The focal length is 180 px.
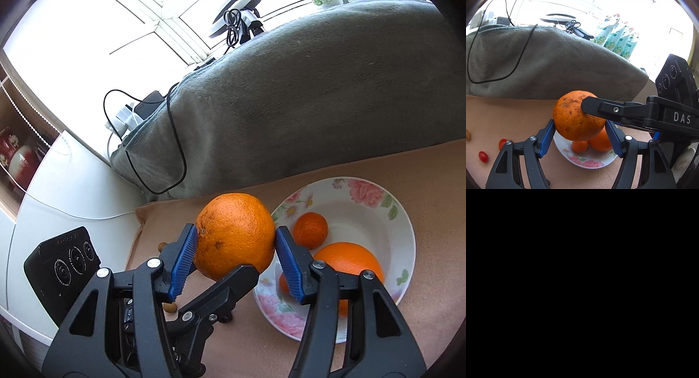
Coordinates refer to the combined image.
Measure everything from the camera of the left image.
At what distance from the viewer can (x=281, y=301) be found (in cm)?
15.5

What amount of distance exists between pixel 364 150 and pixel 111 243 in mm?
602

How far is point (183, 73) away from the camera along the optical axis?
2.526ft

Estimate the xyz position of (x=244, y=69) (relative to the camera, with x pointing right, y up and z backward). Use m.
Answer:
(0.010, 0.102, -0.136)

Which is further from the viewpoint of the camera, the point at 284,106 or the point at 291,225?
the point at 291,225

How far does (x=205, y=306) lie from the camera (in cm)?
8.1

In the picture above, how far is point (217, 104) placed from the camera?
0.553ft

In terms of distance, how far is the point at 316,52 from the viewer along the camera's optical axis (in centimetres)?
10.2

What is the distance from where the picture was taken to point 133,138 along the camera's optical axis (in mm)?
254

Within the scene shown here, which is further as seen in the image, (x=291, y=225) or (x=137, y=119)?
(x=137, y=119)

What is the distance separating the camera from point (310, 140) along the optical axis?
182mm

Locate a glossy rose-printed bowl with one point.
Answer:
(405, 233)

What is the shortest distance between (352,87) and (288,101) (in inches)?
2.53

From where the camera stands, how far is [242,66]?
0.136 metres

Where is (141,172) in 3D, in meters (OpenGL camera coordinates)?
(-0.199, 0.025, -0.351)

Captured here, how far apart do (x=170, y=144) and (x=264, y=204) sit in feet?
0.555

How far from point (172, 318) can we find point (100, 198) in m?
0.376

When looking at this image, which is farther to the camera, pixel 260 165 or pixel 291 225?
pixel 260 165
